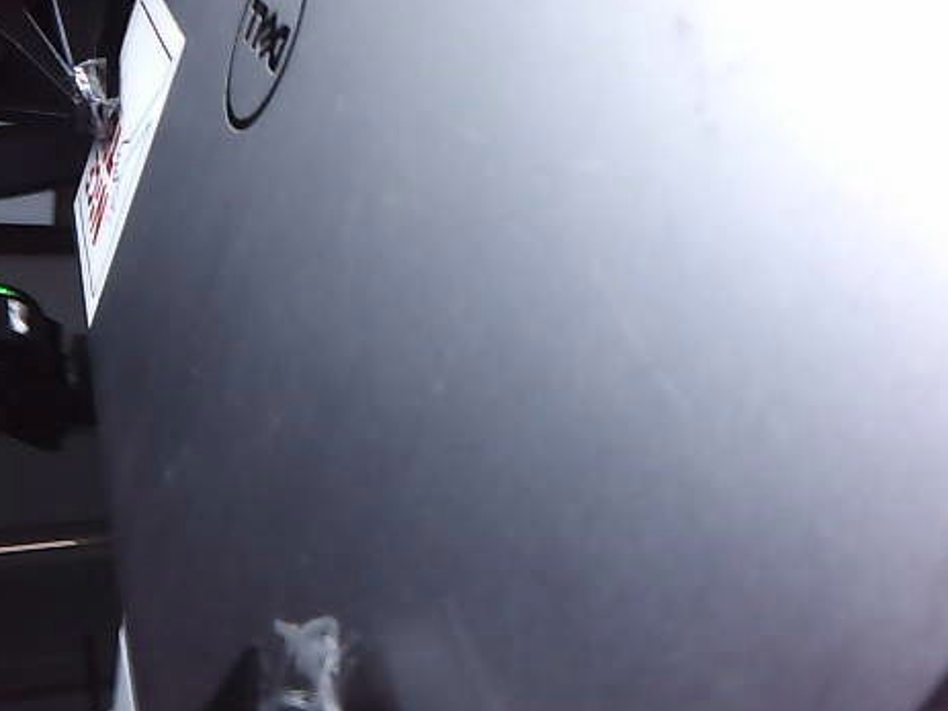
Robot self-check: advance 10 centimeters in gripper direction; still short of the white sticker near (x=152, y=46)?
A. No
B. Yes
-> B. Yes
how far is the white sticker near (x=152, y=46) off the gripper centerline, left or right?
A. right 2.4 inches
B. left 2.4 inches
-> B. left 2.4 inches
